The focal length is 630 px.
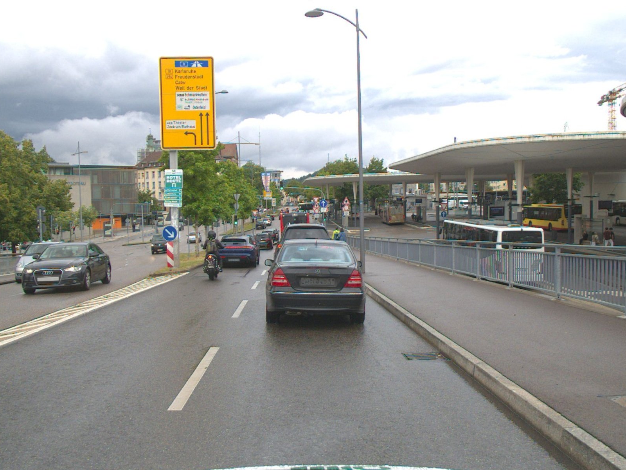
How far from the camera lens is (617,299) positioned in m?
9.84

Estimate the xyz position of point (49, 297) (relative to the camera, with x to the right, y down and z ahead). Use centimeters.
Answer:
(-712, 162, 1706)

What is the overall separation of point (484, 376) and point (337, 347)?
8.42 ft

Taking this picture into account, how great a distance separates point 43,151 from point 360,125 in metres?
50.3

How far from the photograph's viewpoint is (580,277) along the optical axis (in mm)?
11104

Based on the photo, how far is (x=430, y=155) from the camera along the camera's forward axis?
149 feet

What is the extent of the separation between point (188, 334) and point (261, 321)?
1.62 m

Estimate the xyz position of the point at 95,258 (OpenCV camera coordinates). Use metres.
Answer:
(-7.17, 0.74, 20.78)

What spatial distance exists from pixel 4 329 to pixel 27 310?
3.16 meters

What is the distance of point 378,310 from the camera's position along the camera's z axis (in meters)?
12.4

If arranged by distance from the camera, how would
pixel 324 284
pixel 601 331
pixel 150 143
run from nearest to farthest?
pixel 601 331 → pixel 324 284 → pixel 150 143

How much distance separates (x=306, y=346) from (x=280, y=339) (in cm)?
72

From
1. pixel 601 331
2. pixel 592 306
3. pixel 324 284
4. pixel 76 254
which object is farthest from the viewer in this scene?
pixel 76 254

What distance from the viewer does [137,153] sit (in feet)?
86.9

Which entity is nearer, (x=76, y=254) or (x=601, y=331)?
(x=601, y=331)

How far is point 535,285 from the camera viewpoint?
1312 cm

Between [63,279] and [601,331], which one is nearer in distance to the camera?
[601,331]

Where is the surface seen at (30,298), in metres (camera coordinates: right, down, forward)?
(-7.69, 1.65, 17.14)

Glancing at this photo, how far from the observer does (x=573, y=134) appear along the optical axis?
111 ft

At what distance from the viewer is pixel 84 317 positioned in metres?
11.4

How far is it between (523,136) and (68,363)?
3192 cm

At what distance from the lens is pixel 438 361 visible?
7.63m

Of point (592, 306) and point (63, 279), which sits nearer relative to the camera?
point (592, 306)
